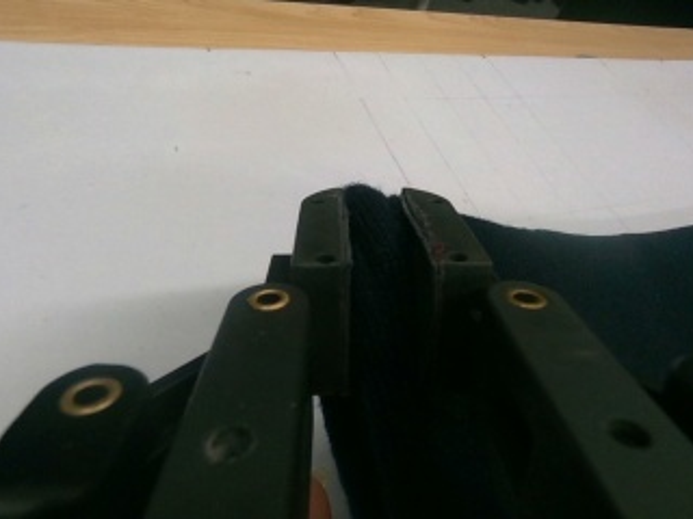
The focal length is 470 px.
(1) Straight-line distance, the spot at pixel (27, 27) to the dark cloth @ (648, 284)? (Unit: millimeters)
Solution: It's about 368mm.
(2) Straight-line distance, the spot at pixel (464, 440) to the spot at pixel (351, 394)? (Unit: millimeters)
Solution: It's about 23mm.
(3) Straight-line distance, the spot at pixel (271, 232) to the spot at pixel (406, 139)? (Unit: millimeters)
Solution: It's about 104mm.
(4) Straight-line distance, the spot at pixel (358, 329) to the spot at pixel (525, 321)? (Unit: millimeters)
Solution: It's about 35mm.
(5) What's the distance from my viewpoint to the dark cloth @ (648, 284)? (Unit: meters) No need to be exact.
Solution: I'd estimate 0.23m.
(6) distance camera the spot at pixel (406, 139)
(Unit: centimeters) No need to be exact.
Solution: 26cm.
